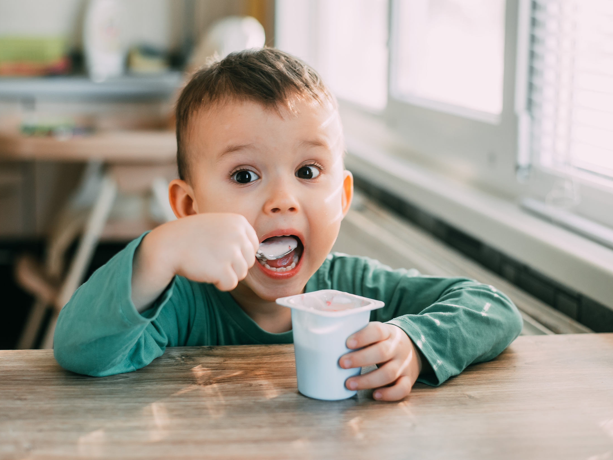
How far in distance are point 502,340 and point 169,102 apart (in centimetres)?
291

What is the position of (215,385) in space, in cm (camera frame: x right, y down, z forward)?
(-8, 14, 63)

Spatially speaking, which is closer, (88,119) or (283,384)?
(283,384)

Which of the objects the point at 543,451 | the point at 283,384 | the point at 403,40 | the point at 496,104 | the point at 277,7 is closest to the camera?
the point at 543,451

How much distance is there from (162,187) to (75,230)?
0.48 metres

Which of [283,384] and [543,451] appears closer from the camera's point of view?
[543,451]

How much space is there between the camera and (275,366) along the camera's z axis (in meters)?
0.68

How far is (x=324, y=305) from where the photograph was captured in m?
0.64

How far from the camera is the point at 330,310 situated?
637mm

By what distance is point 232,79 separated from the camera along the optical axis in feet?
2.66

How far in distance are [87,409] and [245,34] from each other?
7.36ft

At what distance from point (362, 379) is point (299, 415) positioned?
69 mm

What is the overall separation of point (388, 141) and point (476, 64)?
2.07 ft

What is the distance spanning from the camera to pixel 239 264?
61cm

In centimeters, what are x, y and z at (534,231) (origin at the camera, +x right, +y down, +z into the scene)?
(36, 0, 109)

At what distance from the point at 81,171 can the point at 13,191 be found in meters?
0.35

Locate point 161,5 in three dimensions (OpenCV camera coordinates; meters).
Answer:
(-0.83, -1.29, 3.99)

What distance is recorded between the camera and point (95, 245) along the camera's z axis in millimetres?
3408

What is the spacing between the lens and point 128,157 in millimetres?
2139

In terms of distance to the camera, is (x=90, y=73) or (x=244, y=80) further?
(x=90, y=73)

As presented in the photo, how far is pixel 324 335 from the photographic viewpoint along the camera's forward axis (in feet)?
1.92

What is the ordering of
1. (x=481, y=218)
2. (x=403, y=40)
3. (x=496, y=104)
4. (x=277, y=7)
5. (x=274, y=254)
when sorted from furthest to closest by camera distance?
1. (x=277, y=7)
2. (x=403, y=40)
3. (x=496, y=104)
4. (x=481, y=218)
5. (x=274, y=254)

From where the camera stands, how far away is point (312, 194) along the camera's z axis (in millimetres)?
815
